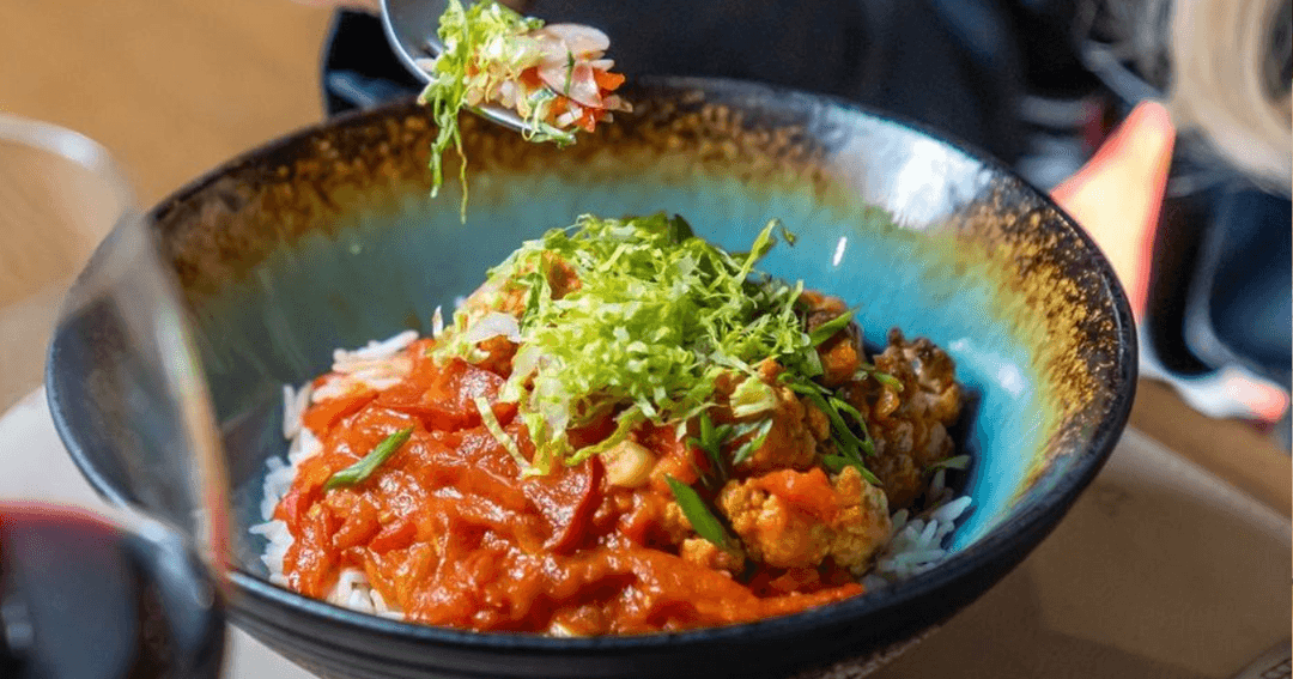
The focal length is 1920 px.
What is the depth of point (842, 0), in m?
0.583
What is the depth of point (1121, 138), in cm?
58.8
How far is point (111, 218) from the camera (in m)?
0.258
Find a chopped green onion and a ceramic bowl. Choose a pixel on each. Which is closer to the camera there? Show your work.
Chopped green onion: pixel (369, 461), depth: about 36.1 cm
Ceramic bowl: pixel (699, 164), depth: about 44.0 cm
Compare the depths: 36.1 < 44.0
Closer to the camera: chopped green onion
